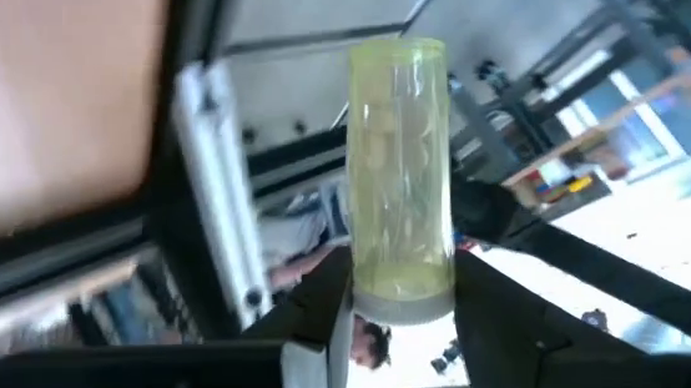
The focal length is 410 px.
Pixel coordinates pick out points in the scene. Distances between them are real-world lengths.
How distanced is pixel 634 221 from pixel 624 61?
1.139 m

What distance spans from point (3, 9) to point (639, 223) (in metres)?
3.507

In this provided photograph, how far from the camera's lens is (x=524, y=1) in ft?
7.935

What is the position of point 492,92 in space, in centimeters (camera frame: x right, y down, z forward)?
(129.1, -88.9, 348.7)

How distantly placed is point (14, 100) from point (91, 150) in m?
0.053

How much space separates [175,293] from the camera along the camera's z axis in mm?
256

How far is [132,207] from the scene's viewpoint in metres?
0.258

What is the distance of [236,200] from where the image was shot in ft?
0.706

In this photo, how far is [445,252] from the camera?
9.2 centimetres

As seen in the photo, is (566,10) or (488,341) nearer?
(488,341)

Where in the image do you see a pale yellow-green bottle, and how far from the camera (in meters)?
(398, 179), 0.089 meters

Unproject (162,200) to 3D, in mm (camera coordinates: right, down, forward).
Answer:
(-112, 4, 254)

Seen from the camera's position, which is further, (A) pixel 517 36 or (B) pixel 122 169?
(A) pixel 517 36

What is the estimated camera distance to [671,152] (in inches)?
104.32

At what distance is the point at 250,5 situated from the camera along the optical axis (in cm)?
17.5

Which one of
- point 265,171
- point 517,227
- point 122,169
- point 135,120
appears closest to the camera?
point 135,120

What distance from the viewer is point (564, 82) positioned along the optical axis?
3037mm

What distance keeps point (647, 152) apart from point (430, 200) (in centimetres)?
311.7
